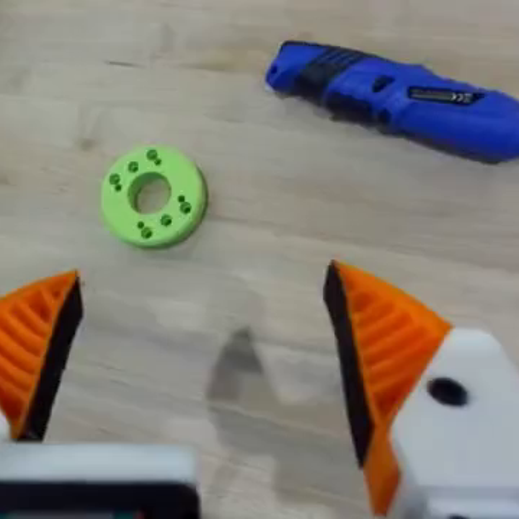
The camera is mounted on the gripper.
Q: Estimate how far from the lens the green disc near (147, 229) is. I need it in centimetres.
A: 44 centimetres
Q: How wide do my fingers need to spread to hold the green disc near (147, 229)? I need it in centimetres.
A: 9 centimetres
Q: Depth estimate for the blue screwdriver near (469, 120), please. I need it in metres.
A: 0.38 metres
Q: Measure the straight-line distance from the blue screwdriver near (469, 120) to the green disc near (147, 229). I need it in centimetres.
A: 25 centimetres
